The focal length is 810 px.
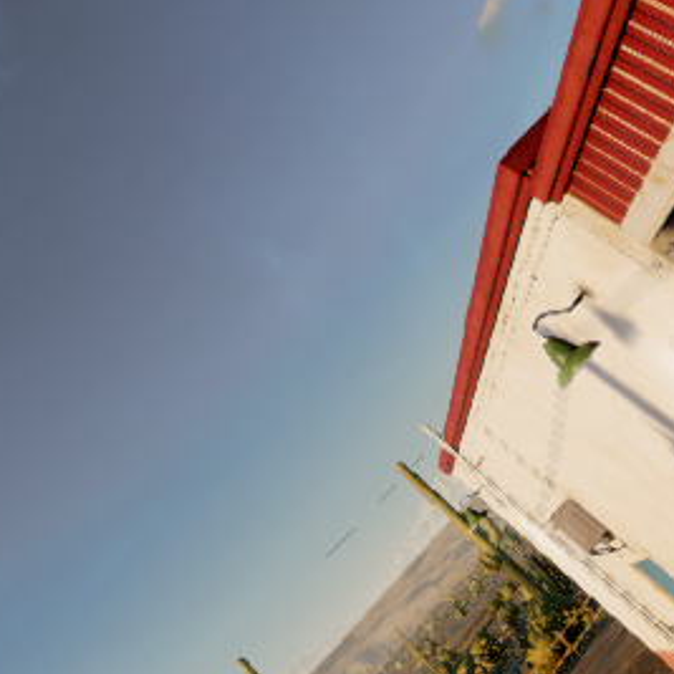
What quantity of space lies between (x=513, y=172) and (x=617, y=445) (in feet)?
12.9

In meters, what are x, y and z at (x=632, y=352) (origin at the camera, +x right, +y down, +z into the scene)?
(2.24, 0.02, 6.59)

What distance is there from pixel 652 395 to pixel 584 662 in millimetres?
21587

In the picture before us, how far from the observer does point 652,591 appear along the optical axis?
39.1 feet

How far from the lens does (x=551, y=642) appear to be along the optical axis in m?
27.9

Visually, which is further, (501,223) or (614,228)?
(501,223)

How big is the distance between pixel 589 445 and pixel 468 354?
1490mm

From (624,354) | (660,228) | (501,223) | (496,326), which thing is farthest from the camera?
(496,326)

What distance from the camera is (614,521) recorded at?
34.7 feet

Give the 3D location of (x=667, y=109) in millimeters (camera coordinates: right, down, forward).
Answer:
(1663, -1190, 4132)

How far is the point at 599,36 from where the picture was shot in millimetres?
3859

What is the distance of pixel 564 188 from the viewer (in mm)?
5240

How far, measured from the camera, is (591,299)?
6.34 m

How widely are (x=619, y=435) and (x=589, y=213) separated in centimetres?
341

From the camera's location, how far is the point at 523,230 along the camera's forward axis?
6221mm

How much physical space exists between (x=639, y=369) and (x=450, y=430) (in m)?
6.21

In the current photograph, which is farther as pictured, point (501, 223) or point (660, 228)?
point (501, 223)

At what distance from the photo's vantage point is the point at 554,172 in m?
5.12

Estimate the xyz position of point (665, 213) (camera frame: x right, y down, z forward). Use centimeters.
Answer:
(188, -77, 483)

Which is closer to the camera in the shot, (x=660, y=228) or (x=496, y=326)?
(x=660, y=228)

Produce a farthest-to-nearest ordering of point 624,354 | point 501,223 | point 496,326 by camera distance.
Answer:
point 496,326 → point 624,354 → point 501,223

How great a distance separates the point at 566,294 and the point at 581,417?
7.68 feet

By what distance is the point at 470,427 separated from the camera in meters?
12.2
